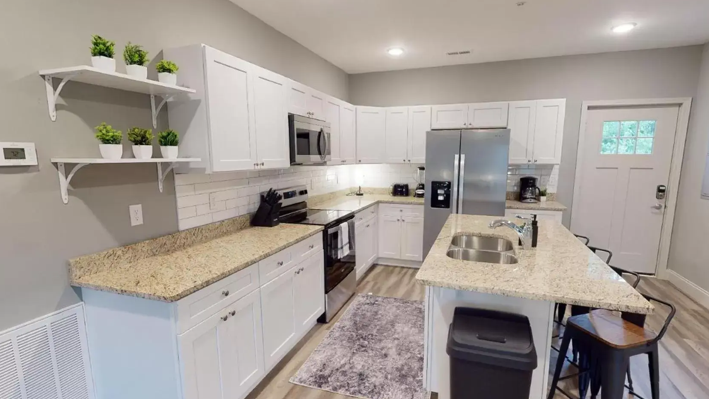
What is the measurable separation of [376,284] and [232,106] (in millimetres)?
2573

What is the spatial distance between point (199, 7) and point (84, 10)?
802 millimetres

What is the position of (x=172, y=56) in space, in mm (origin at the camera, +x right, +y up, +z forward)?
(-1118, 876, 2079)

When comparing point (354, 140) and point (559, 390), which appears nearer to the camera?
point (559, 390)

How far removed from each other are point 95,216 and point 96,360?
74 centimetres

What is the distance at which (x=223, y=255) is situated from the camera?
6.59ft

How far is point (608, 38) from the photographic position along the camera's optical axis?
11.2 feet

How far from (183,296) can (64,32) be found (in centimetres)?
139

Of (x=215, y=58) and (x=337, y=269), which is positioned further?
(x=337, y=269)

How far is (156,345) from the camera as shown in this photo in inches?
60.7

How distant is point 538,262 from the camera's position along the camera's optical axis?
183cm

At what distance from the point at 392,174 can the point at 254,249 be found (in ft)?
10.4

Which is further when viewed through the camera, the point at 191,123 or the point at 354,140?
the point at 354,140

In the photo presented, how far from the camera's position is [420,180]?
479 centimetres

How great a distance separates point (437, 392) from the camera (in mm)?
1980

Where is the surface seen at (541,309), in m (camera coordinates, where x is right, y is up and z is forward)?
(0.94, -0.55, 1.63)

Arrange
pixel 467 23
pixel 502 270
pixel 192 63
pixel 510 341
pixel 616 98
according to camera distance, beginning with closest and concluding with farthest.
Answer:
pixel 510 341, pixel 502 270, pixel 192 63, pixel 467 23, pixel 616 98

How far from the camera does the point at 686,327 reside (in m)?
2.84

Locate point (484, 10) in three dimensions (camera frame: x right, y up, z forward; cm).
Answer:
(107, 156, 274)

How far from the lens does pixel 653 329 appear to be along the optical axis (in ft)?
9.43

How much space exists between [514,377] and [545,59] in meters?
4.08

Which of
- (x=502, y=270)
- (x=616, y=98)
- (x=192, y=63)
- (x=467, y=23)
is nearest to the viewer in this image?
(x=502, y=270)

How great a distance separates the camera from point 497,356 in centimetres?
139
